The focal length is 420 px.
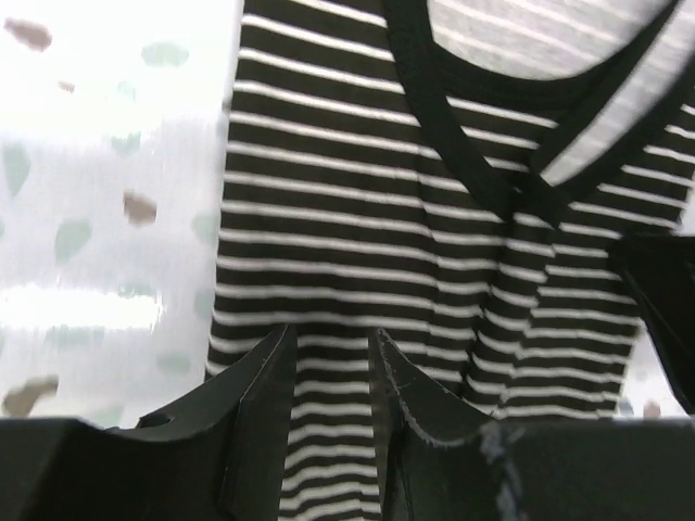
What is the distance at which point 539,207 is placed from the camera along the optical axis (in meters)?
0.17

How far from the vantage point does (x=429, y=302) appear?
0.562 feet

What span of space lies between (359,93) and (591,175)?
10.4 centimetres

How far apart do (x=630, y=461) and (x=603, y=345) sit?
19.4 centimetres

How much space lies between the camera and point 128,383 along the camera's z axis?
0.15 metres

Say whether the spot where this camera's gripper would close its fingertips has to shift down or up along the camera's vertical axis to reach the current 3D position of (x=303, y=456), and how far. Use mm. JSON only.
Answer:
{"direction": "down", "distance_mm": 53}

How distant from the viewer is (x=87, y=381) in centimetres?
14.6

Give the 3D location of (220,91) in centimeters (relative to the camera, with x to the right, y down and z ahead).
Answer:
(-4.4, -5.6, 13.7)

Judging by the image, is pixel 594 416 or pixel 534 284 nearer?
pixel 534 284

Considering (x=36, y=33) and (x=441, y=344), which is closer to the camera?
(x=36, y=33)

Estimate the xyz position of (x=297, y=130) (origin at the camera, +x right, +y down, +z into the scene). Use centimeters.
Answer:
(-2.0, -4.5, 14.3)

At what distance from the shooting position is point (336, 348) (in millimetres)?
164

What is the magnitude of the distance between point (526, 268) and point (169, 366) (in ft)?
0.46

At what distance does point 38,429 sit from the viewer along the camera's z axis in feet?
0.11

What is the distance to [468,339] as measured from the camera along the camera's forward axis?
0.588 ft

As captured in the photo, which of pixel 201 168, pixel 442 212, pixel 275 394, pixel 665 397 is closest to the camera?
pixel 275 394

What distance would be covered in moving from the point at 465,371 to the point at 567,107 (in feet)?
0.39

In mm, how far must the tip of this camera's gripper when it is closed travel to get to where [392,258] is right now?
38

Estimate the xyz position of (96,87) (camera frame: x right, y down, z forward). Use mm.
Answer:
(-79, -54, 128)

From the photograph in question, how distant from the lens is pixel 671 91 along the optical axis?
181 millimetres

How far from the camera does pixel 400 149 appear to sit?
0.15 m

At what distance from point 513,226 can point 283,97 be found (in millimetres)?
100

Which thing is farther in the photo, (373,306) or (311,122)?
(373,306)

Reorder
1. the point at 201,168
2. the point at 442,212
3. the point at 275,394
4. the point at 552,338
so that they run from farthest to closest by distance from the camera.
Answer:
the point at 552,338
the point at 442,212
the point at 201,168
the point at 275,394

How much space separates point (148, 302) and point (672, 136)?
22.6 centimetres

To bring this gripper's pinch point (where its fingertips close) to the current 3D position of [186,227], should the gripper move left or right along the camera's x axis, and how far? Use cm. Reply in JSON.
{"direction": "left", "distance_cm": 4.9}

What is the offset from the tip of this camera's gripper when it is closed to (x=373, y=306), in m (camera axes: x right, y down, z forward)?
(0.015, -0.008, 0.017)
